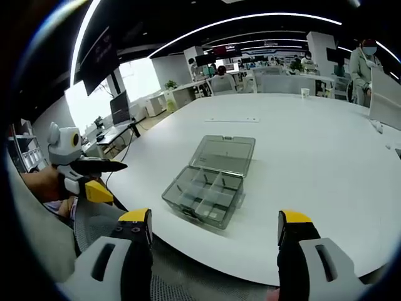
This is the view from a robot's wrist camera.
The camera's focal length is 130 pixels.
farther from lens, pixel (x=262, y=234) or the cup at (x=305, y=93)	The cup at (x=305, y=93)
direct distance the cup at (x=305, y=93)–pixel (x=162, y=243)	43.7 inches
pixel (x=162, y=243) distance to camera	9.3 inches
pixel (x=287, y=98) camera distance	31.4 inches
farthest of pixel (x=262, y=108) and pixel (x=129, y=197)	Pixel (x=262, y=108)
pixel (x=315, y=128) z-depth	16.8 inches
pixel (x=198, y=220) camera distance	10.4 inches
